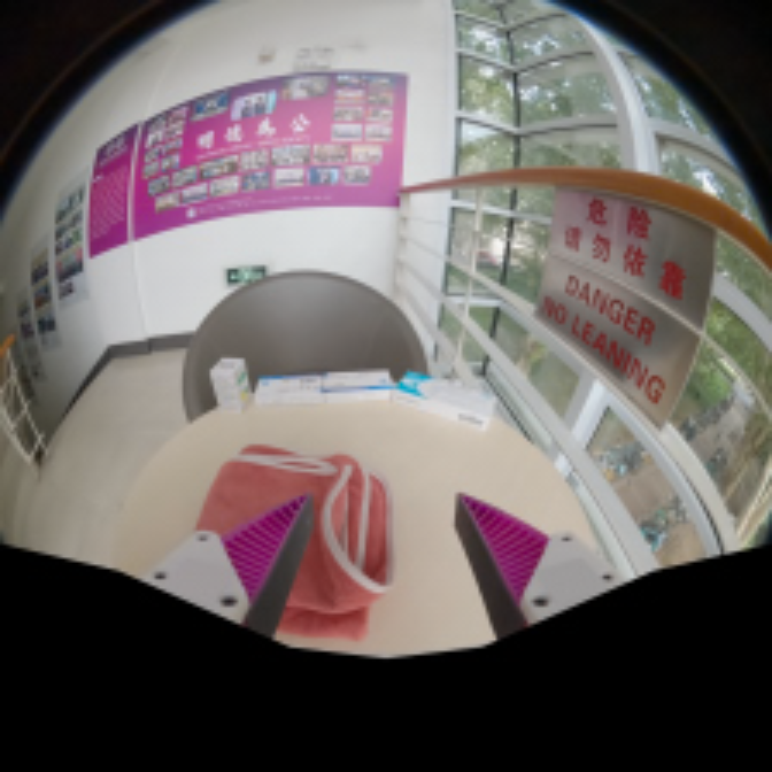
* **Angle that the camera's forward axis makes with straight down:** 57 degrees
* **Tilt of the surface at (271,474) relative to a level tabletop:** 7 degrees
